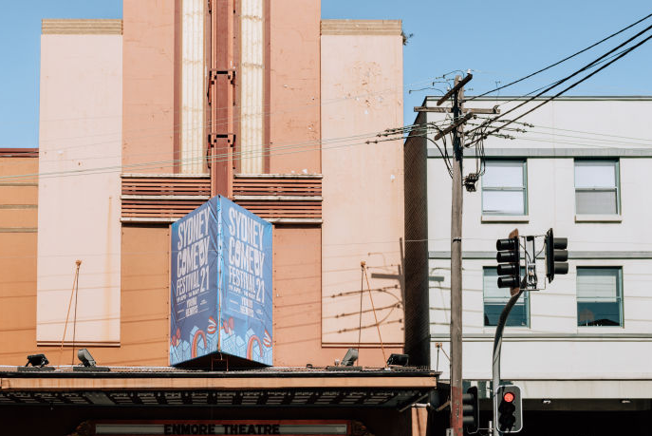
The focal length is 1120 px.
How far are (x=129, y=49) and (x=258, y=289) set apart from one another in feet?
26.3

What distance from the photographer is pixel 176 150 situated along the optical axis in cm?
3198

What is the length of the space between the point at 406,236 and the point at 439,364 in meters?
4.61

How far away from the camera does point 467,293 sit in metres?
30.7

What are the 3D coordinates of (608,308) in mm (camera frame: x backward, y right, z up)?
(-30812, 7668, -2451)

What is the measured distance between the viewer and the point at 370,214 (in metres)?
32.0

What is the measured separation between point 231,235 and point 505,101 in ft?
28.4

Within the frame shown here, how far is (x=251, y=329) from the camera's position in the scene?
1174 inches

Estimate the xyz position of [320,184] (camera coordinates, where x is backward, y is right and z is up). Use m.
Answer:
(-32.05, -0.16, 0.95)

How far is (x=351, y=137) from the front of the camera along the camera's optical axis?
32337 mm

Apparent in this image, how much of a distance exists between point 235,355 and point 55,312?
5.70 m

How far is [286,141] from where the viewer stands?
106ft

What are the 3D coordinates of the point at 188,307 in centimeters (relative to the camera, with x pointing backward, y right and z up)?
(-2989, -368, -239)

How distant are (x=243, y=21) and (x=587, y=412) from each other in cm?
1520

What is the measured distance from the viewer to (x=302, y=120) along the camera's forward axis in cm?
3247

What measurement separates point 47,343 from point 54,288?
1.54 meters

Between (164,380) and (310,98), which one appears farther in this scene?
(310,98)

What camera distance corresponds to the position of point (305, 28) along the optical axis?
33.0m

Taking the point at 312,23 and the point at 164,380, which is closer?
the point at 164,380

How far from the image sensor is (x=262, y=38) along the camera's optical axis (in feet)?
108
